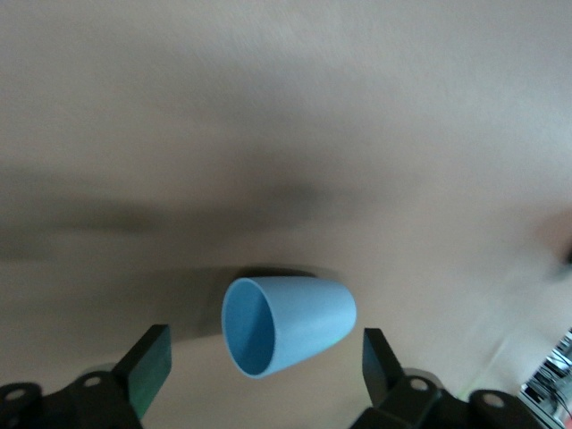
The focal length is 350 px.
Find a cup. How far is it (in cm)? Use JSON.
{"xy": [281, 321], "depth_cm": 25.1}
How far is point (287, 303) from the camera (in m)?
0.264
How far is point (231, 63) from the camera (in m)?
0.213
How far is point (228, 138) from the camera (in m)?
0.236
